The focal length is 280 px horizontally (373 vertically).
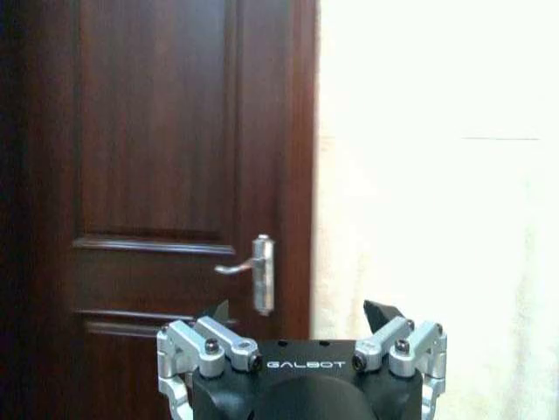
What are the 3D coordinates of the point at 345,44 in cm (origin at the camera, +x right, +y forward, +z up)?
(12.7, 56.2, 25.2)

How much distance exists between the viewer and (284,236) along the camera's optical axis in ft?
1.918

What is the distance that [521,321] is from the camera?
53.6 cm

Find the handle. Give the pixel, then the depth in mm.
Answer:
[253, 267], 692 mm

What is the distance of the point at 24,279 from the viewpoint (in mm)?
746

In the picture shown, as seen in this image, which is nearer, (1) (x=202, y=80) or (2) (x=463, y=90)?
(2) (x=463, y=90)

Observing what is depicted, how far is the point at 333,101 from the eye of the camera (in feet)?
1.864

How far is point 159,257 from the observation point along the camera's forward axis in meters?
0.735

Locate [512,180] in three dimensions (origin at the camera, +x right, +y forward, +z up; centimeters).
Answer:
(43.5, 52.9, 4.7)

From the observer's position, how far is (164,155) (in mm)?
722

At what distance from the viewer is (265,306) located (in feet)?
2.257

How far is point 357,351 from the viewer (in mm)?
128

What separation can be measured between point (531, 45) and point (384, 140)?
286mm

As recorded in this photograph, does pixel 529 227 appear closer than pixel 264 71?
Yes

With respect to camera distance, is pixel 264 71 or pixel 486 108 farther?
pixel 264 71

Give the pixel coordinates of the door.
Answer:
(156,175)

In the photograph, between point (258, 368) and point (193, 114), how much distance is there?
0.665 meters

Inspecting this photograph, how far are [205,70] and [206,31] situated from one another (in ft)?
0.233

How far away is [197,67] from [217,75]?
2.14 inches
